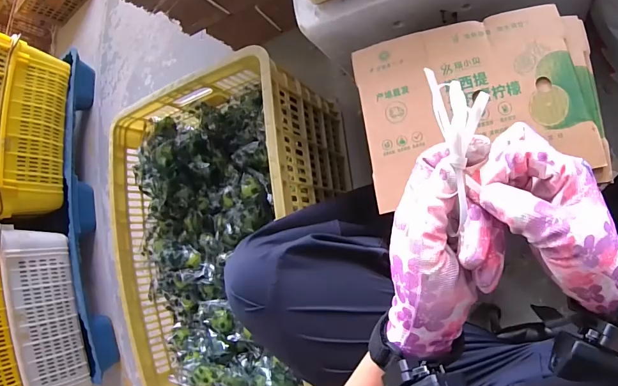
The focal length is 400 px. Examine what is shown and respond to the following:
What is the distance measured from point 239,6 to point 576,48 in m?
0.70

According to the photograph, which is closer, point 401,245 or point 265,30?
point 401,245

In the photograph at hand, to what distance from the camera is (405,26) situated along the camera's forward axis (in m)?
0.59

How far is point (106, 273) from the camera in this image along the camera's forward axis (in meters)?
1.29

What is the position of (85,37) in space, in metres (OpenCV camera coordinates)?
(-1.105, -0.723, 1.560)

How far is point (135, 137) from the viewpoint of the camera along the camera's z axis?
2.726 feet

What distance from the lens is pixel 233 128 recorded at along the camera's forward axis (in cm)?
81.8

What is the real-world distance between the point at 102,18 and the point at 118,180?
1186 mm

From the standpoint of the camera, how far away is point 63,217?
1.22m

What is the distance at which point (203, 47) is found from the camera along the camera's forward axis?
3.735 ft

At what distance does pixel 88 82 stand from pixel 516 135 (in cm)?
164.2

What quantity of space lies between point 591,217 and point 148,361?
82.9 cm

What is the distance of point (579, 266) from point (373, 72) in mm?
381

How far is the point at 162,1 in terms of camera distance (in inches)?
27.73

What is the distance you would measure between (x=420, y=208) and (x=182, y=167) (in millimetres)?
697

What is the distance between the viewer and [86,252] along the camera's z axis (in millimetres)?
1208

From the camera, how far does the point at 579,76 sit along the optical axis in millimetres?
381

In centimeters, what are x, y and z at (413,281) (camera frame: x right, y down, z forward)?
(6.3, 5.4, 23.0)

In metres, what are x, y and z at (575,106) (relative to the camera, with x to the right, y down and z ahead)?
(0.305, -0.107, 0.377)
